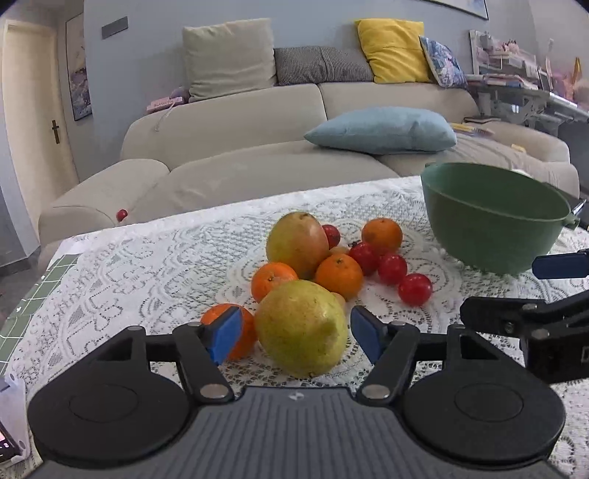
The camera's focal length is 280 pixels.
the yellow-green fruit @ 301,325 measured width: 2.3 in.
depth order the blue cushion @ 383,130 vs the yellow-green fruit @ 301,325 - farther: The blue cushion.
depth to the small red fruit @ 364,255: 10.5 in.
